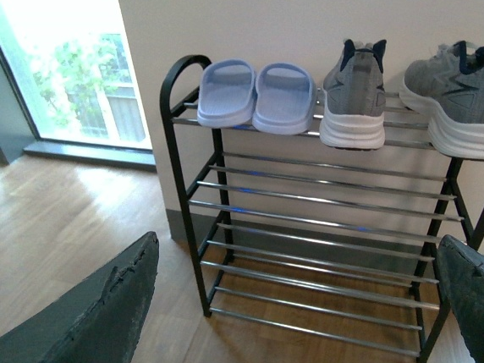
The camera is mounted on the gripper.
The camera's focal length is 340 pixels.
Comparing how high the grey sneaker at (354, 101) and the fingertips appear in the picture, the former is higher.
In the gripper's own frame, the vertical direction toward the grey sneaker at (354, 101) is down.
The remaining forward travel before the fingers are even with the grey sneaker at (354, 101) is 13.2 in.
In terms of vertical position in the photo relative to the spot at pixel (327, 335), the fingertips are further up.
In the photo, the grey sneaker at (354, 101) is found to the right of the gripper.
